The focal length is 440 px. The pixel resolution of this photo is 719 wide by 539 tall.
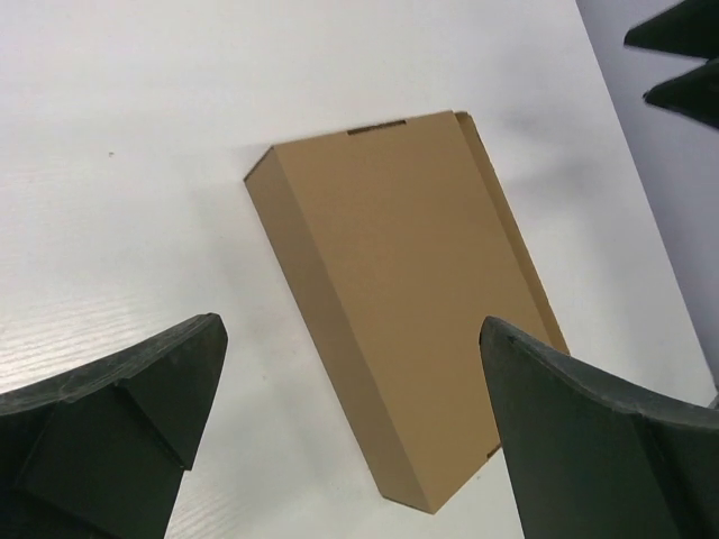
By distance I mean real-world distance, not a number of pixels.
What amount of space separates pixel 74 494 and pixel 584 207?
616mm

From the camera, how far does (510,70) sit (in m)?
0.548

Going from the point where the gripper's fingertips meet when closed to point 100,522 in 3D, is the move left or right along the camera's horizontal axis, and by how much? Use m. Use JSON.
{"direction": "left", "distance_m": 0.046}

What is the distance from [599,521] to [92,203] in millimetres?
297

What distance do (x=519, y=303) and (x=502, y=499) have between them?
0.181 metres

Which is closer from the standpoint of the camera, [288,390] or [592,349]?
[288,390]

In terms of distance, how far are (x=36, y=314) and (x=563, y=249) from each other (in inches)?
20.17

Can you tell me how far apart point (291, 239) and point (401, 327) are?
96 mm

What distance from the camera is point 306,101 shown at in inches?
14.56

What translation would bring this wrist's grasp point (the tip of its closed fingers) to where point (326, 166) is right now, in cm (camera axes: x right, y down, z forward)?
(-2.1, -8.8, 14.5)

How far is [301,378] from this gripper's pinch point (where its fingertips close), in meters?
0.183

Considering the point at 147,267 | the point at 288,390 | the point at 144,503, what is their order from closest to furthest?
1. the point at 144,503
2. the point at 147,267
3. the point at 288,390

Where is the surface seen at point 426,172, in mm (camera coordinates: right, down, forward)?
(48, -79, 344)

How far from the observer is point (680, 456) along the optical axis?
2.12 inches

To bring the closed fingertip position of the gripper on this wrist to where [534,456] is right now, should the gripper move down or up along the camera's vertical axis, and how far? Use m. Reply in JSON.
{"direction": "down", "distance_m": 0.026}

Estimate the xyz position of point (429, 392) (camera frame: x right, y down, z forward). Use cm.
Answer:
(4.5, 8.1, 30.2)

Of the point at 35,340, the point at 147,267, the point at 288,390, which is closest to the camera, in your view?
the point at 35,340

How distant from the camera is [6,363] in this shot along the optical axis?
0.231 meters

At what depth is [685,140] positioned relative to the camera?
26.98 inches

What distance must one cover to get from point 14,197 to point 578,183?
589mm

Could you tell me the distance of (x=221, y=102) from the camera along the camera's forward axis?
0.329 meters

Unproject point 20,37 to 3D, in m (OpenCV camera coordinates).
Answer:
(-0.210, -0.145, 0.267)

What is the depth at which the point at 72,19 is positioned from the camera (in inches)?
11.21

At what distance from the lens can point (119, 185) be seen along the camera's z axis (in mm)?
279

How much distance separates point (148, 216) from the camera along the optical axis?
0.934ft

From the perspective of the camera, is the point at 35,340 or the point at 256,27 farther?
the point at 256,27

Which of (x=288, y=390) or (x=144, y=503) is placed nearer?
(x=144, y=503)
